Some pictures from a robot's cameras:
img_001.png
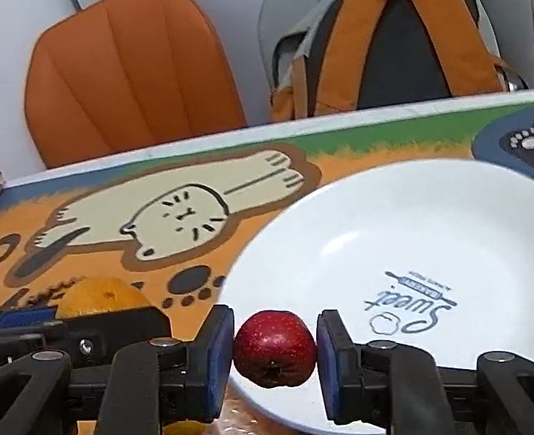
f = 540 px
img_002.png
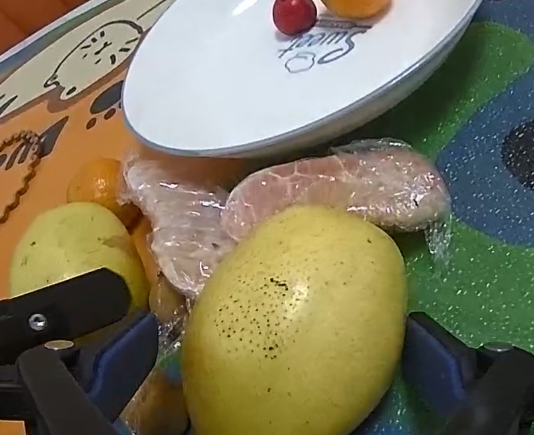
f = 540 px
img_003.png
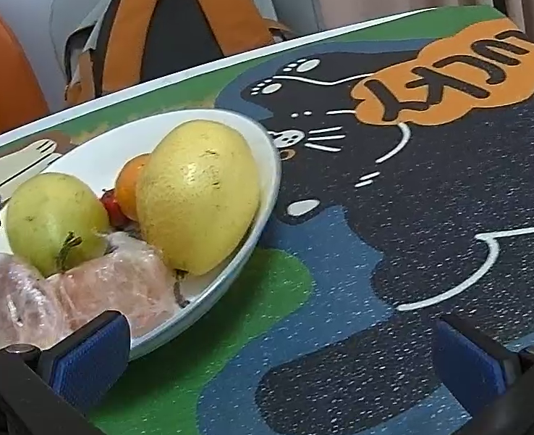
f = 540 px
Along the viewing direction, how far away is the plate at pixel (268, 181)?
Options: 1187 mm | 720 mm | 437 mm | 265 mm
265 mm
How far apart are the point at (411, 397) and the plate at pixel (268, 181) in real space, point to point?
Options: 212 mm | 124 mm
124 mm
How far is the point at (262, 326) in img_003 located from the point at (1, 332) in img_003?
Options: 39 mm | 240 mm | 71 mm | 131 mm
131 mm
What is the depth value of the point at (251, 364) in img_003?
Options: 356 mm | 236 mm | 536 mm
236 mm
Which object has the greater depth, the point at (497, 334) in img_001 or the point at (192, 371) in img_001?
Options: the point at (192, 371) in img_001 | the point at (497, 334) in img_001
the point at (497, 334) in img_001
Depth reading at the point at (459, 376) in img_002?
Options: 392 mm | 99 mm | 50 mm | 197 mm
99 mm
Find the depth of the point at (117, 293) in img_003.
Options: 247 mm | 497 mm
247 mm
